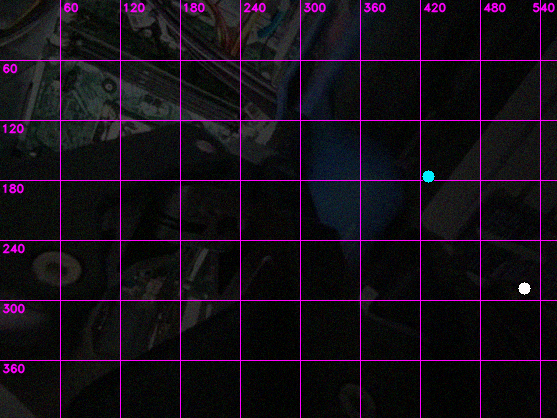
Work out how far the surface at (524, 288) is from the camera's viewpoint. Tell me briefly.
493mm or so.
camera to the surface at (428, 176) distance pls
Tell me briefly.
That's 246mm.
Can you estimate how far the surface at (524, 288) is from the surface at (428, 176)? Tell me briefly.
The distance is about 319mm.
